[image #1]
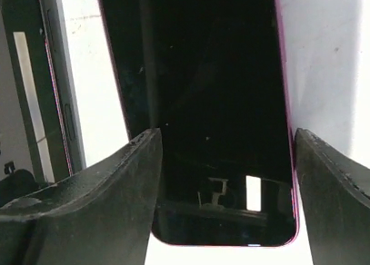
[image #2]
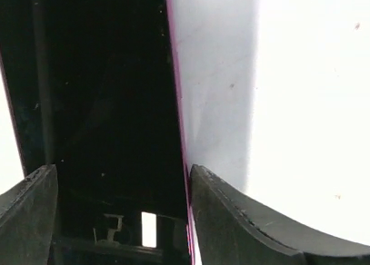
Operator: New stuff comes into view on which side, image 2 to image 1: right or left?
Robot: left
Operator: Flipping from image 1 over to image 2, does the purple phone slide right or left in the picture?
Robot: left
